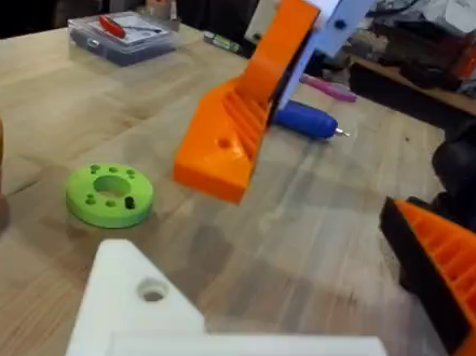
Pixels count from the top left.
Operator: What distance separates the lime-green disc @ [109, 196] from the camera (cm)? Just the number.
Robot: 41.2
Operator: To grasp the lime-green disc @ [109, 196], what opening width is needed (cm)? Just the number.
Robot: 8.5
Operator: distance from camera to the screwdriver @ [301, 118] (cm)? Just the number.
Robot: 64.1
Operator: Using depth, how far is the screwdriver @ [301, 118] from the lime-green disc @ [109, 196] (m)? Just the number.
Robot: 0.369
